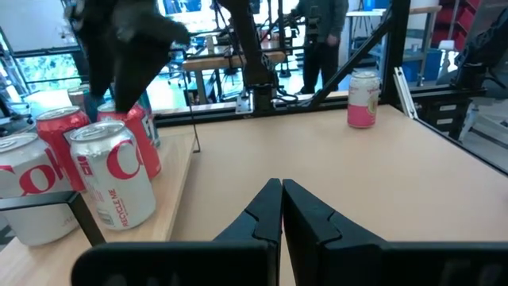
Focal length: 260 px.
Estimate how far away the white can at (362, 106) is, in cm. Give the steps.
True size ≈ 12.7 cm
Edges: (361, 127), (365, 71)
Size in pixels = √((365 − 361)² + (127 − 71)²) = 56 px
Distance = focal length × true size ÷ size in pixels = 260 × 12.7 ÷ 56 = 59.0 cm
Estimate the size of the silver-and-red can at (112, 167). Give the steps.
True size ≈ 12.9 cm
Edges: (93, 124), (138, 224)
Size in pixels = √((138 − 93)² + (224 − 124)²) = 110 px
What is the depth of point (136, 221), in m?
0.315
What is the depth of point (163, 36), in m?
0.254
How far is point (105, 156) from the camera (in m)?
0.266
